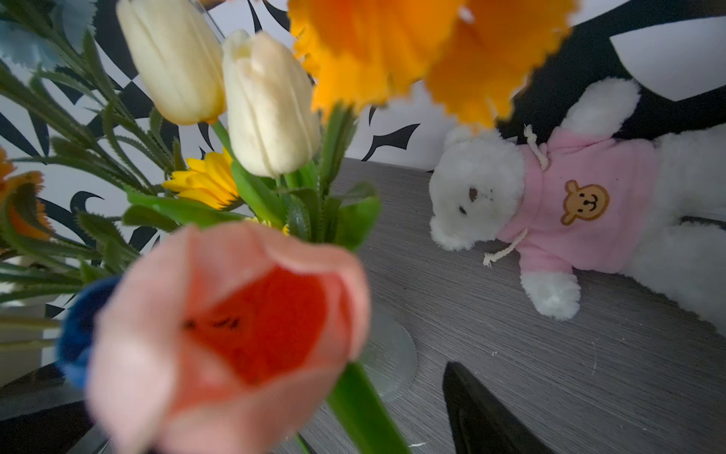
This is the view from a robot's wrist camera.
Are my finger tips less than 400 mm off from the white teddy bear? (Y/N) Y
